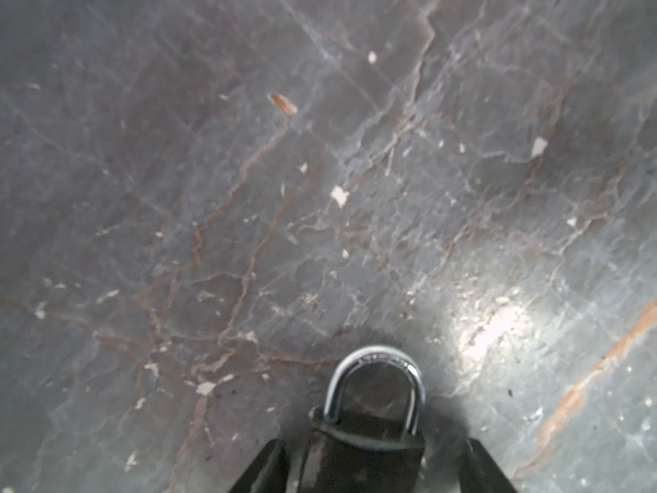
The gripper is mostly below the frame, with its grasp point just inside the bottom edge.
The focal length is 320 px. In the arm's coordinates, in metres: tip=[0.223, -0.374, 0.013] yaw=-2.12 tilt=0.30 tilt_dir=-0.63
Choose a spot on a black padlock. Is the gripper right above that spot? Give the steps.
Black padlock: pixel (357, 482)
Spot straight below the gripper: (369, 462)
Offset right in the picture ≈ -0.004 m
Offset up in the picture ≈ 0.002 m
Picture right, in the arm's axes = (cos(yaw), sin(yaw)) = (cos(-2.12), sin(-2.12)) = (-0.522, -0.853)
Picture up, in the arm's axes = (-sin(yaw), cos(yaw)) = (0.853, -0.522)
Move = offset right * picture right + offset up * picture up = -0.004 * (-0.522, -0.853) + 0.002 * (0.853, -0.522) = (0.004, 0.002) m
Goal = tip + move = (0.223, -0.374) + (0.004, 0.002) = (0.227, -0.372) m
Length of the move = sqrt(0.004^2 + 0.002^2) = 0.004 m
Lined up (within 0.02 m)? 0.004 < 0.02, so yes
